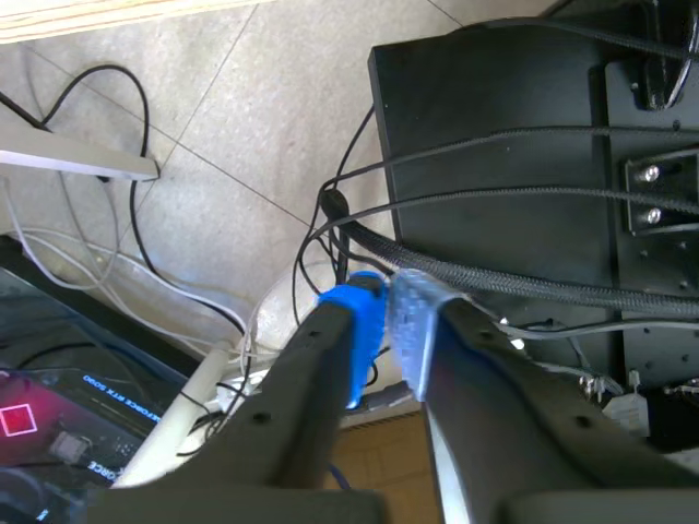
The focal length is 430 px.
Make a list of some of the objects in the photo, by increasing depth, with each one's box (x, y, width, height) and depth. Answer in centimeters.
- black cable: [497, 319, 202, 22], 29.3 cm
- black cable: [308, 186, 391, 132], 30.1 cm
- white cable: [31, 236, 183, 116], 78.9 cm
- white cable: [234, 261, 96, 113], 84.1 cm

